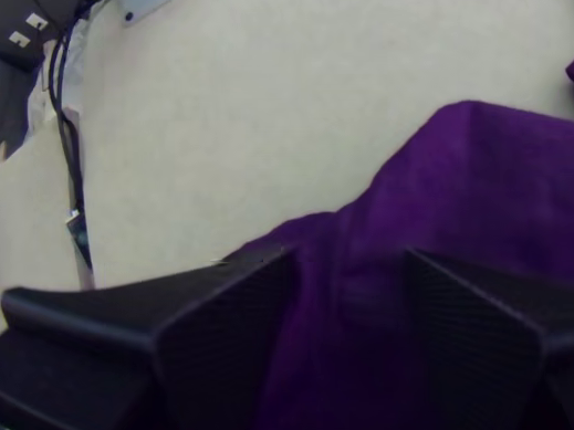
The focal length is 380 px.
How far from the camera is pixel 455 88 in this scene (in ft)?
0.52

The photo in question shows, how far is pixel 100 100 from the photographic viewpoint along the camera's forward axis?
10.22 inches

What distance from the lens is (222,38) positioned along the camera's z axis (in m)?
0.22

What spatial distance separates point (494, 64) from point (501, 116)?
0.07m

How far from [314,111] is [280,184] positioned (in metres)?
0.04

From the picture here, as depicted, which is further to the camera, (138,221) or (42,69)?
(42,69)

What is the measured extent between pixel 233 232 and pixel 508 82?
15.7 cm

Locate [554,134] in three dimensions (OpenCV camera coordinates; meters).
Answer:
(0.083, -0.023, 0.095)

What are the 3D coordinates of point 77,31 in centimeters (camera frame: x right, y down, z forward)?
(-103.2, -80.1, 144.7)

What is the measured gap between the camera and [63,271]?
25.6 cm

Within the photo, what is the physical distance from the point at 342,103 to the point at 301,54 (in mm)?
40

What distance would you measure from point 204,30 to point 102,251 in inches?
6.38

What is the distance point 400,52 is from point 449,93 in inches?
1.33

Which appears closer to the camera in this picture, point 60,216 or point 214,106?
point 214,106

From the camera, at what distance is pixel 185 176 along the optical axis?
0.21 meters

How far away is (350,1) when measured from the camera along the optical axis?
186 millimetres

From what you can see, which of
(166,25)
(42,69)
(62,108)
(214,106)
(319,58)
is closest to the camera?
(319,58)

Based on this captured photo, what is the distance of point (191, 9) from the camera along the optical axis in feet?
0.77

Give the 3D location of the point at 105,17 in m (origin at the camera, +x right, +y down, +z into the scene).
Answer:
(-0.170, -0.166, 0.278)

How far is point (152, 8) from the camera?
0.25 metres

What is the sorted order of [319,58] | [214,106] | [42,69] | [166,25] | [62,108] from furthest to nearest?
[42,69]
[62,108]
[166,25]
[214,106]
[319,58]

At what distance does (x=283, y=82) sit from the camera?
0.643ft
